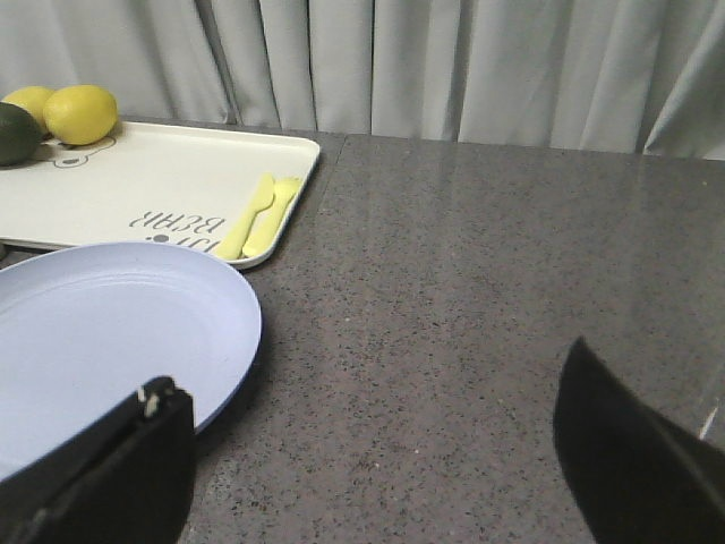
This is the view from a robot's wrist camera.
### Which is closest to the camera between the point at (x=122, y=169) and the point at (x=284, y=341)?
The point at (x=284, y=341)

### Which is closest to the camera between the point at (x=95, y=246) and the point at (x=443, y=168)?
The point at (x=95, y=246)

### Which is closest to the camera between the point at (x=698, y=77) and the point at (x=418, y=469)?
The point at (x=418, y=469)

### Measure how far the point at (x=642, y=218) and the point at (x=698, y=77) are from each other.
20.4 centimetres

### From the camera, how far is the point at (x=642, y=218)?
56.2 centimetres

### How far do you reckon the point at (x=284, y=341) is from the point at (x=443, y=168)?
32.7 centimetres

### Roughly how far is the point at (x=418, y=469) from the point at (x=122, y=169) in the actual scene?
46.9 centimetres

